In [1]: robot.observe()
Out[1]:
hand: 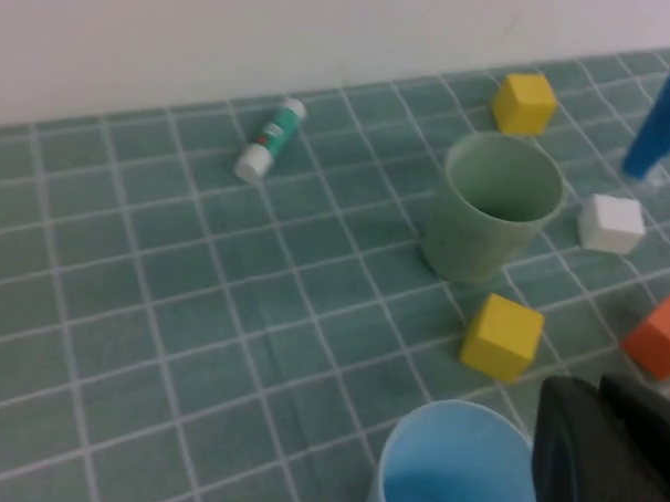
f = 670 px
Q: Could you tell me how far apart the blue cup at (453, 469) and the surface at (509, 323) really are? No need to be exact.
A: Around 4 in
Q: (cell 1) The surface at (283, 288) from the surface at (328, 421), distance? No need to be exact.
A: Around 4 in
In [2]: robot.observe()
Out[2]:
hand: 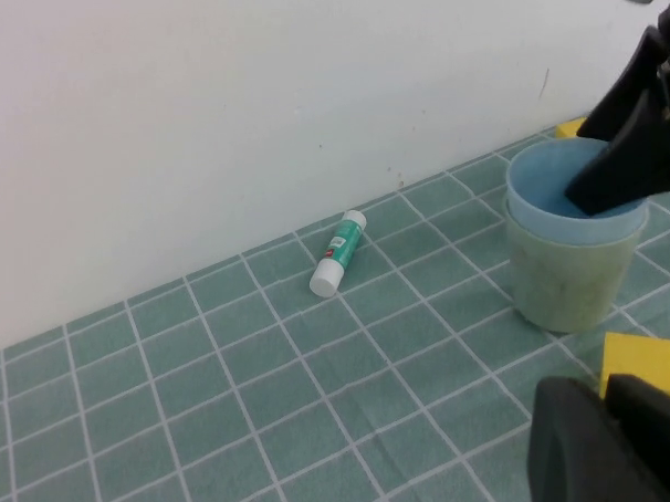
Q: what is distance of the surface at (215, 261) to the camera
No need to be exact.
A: Around 22 in
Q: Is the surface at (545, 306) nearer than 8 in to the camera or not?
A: No
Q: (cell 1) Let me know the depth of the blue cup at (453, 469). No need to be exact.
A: Around 14 in
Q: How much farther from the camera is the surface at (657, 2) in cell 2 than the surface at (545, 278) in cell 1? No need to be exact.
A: 4 in
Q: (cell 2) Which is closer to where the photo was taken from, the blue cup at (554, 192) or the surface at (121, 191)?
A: The blue cup at (554, 192)
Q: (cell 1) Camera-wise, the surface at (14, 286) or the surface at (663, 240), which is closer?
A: The surface at (14, 286)
